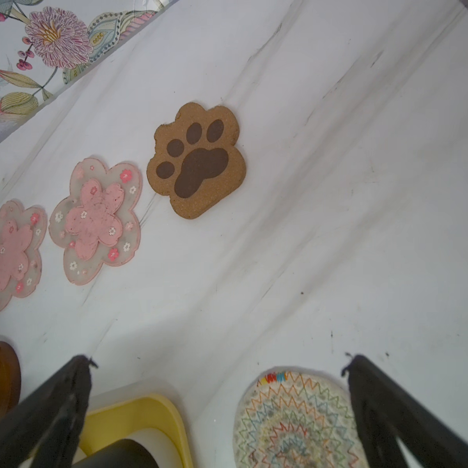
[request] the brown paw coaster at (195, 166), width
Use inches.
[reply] About 4.5 in
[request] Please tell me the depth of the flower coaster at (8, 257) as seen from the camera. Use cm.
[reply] About 38.5 cm
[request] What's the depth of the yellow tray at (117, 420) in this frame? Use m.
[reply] About 0.257 m
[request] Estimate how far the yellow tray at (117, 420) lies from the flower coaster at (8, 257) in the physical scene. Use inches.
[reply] About 11.0 in
